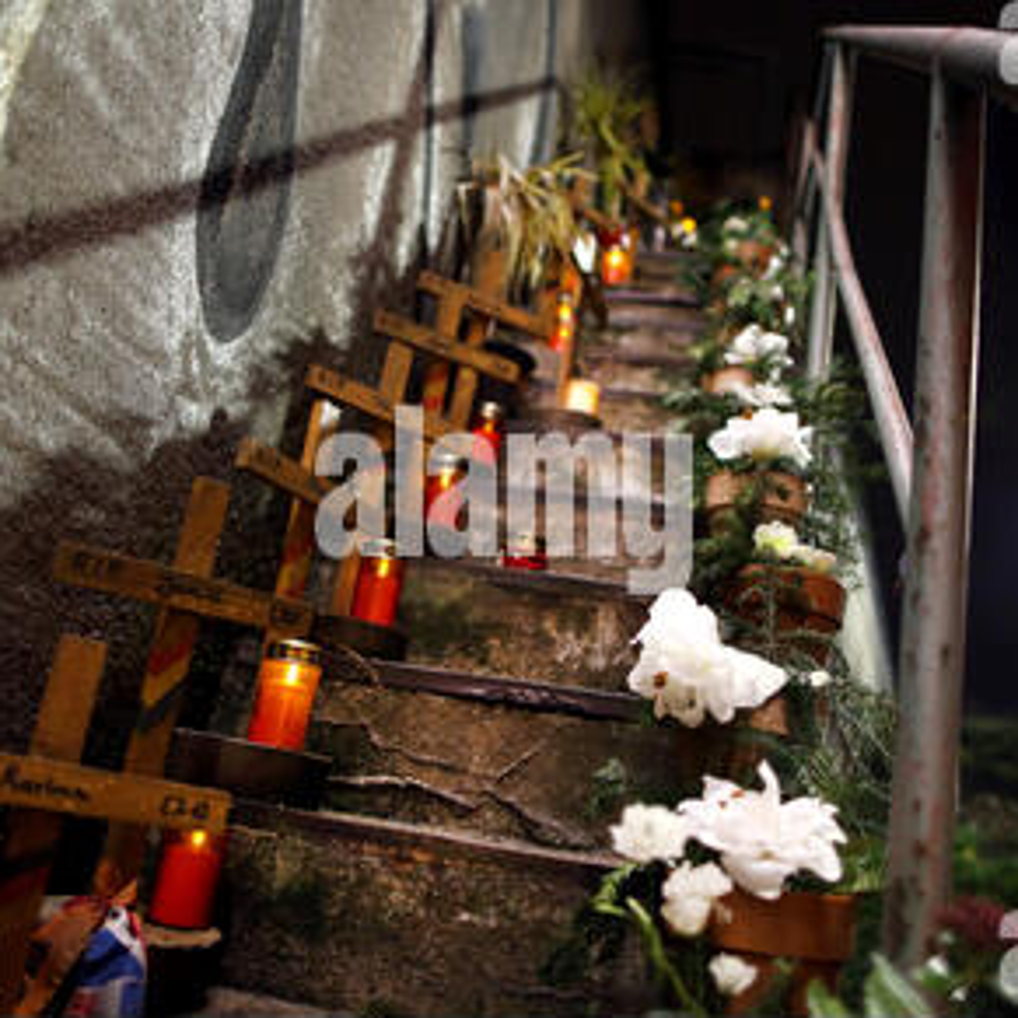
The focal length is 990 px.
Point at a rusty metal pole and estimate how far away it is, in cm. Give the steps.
Location: (939, 529)
Opposite edges: (911, 963), (960, 89)
Apparent size = sqrt((960 - 911)^2 + (963 - 89)^2) = 875 px
Real size ≈ 82.1 cm
Depth = focal length * real size / apparent size = 990 * 82.1 / 875 = 92.9 cm
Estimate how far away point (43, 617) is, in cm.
130.7
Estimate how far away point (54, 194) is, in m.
1.287
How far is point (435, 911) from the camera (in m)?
1.257
